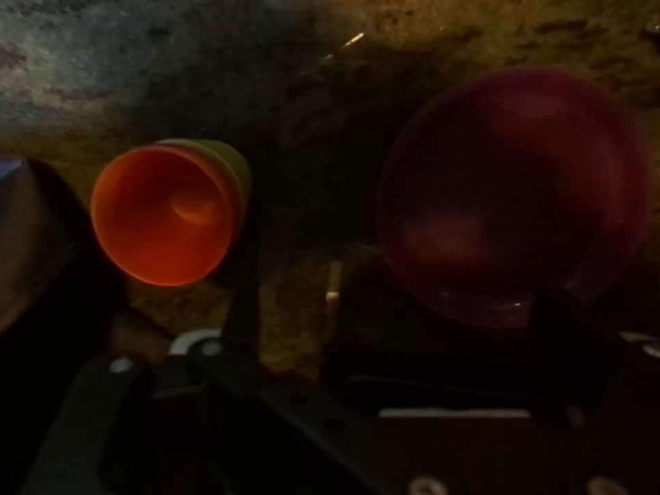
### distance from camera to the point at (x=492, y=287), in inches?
About 15.8 in

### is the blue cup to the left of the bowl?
The cup left of the bowl is orange inside, not blue.

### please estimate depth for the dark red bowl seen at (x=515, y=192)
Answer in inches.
About 14.9 in

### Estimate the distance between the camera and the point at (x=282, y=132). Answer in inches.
About 14.6 in

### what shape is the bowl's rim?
round

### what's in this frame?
A dim view of a mottled stone-like surface with an orange cup and a dark red bowl on it, and dark gripper parts along the bottom.

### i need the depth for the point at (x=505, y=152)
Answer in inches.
About 14.6 in

